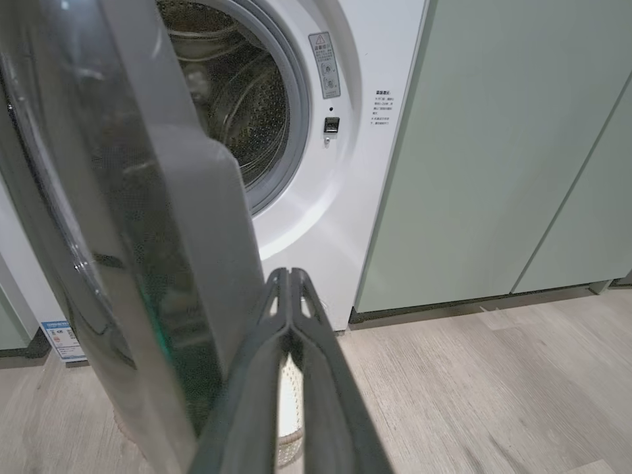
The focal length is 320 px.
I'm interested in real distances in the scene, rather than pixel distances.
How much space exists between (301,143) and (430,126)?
195 mm

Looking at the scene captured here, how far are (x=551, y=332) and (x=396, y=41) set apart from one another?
827mm

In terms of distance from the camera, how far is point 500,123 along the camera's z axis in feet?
1.697

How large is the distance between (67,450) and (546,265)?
1.051 m

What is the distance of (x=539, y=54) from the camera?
46.6 centimetres

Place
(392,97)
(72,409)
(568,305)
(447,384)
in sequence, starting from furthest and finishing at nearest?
(568,305) → (447,384) → (72,409) → (392,97)

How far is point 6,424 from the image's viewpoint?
0.511 m

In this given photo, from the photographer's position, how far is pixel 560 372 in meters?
0.744

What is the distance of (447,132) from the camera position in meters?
0.499

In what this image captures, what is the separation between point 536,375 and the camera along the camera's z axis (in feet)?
2.391

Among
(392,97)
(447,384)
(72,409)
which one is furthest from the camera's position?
(447,384)

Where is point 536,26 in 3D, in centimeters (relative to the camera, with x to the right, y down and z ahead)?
(30.2, -28.9, 43.9)

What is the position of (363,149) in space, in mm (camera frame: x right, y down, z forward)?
(69, -127, 475)

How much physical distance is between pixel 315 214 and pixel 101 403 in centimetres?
53.3

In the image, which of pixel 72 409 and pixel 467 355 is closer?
pixel 72 409

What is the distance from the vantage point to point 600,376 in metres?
0.743

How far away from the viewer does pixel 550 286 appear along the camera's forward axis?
33.73 inches

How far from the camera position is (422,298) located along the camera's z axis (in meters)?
0.737

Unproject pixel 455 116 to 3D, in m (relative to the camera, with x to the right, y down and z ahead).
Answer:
(0.206, -0.179, 0.486)

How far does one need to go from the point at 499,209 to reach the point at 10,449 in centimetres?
97.0

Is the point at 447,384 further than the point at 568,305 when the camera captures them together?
No

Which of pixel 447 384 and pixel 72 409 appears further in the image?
pixel 447 384

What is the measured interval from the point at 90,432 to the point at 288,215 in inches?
20.17
